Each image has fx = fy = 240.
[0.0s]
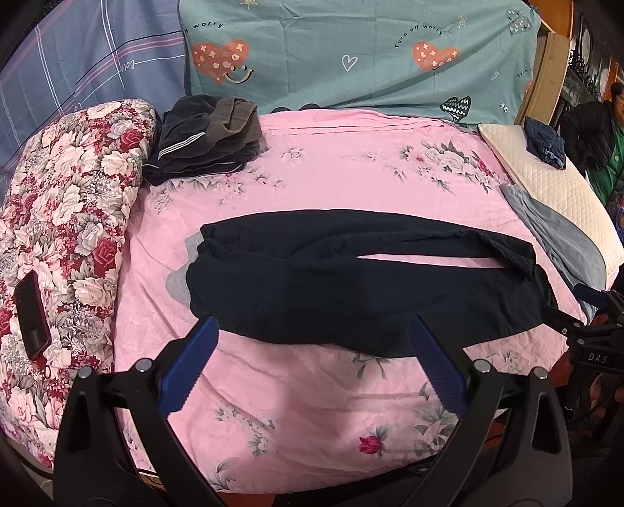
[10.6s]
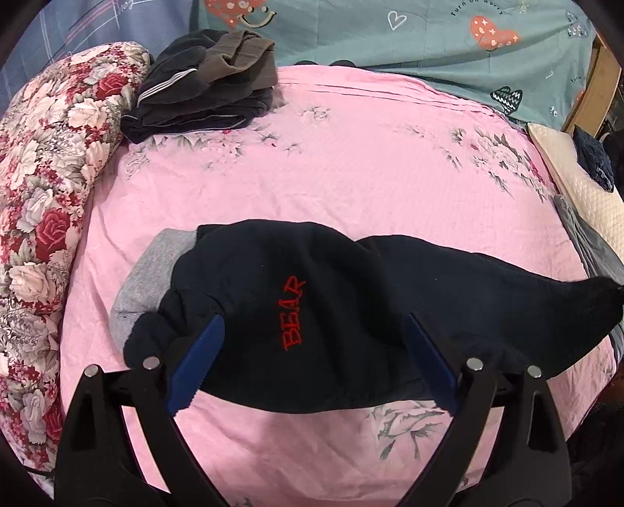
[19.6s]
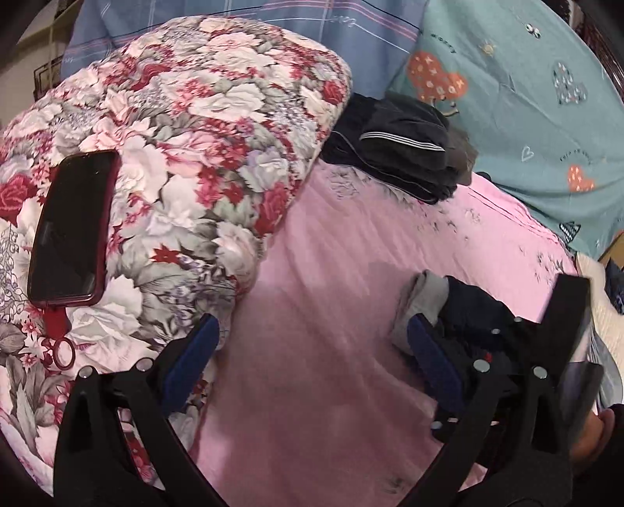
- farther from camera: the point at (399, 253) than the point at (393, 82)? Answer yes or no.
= no
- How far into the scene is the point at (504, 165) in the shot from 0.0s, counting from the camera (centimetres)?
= 57.5
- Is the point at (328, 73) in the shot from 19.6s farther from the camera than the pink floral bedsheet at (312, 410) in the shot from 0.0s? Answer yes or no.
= yes
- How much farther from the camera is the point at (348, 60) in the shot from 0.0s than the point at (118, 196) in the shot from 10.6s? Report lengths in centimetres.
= 22.4
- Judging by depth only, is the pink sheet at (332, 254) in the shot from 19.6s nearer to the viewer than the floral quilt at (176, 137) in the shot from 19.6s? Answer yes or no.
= no
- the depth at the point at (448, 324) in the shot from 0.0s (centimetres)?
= 29.6
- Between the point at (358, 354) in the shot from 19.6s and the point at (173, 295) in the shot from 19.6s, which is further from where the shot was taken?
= point at (358, 354) in the shot from 19.6s
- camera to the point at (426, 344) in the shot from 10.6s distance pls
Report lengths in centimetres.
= 8.6
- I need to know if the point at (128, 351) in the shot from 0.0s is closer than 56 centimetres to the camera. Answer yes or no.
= yes
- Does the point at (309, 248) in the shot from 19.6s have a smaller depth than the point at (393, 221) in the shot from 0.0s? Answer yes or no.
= yes
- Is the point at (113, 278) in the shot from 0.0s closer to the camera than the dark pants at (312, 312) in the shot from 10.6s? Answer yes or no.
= no
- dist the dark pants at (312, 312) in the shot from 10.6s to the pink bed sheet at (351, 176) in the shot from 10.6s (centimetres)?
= 19.5
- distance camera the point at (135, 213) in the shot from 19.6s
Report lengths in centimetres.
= 14.3
